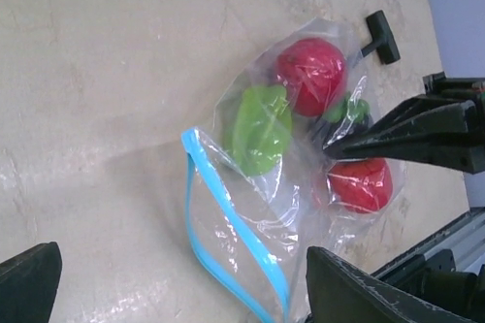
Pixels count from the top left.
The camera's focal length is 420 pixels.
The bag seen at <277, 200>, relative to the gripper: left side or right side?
Easy: right.
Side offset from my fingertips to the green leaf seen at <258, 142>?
5.5 centimetres to the right, approximately.
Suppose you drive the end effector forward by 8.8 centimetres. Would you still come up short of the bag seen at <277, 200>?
yes
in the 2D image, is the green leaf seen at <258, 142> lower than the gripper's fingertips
No.
